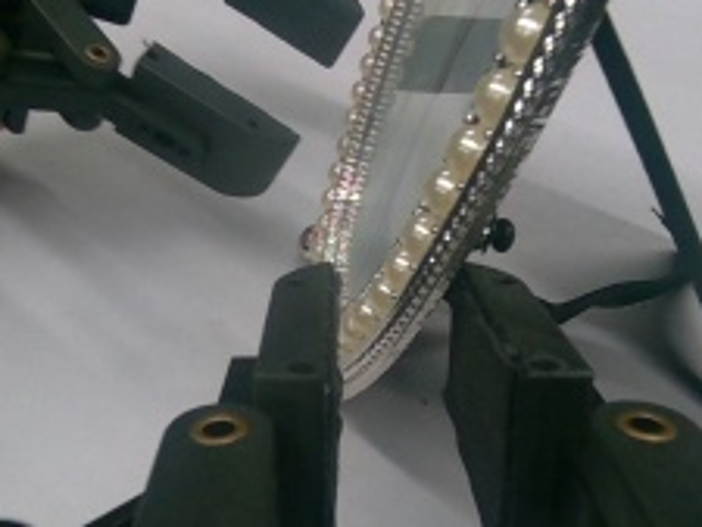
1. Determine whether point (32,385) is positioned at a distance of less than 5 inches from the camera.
No.
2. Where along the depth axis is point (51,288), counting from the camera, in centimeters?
Estimated at 21.4 centimeters.
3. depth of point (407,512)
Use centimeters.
Close to 15.8 centimeters.
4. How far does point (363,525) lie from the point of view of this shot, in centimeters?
Its depth is about 15.6 centimeters.
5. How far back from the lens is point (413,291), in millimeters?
About 98 millimeters from the camera.
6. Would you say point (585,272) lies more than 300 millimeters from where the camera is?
No.
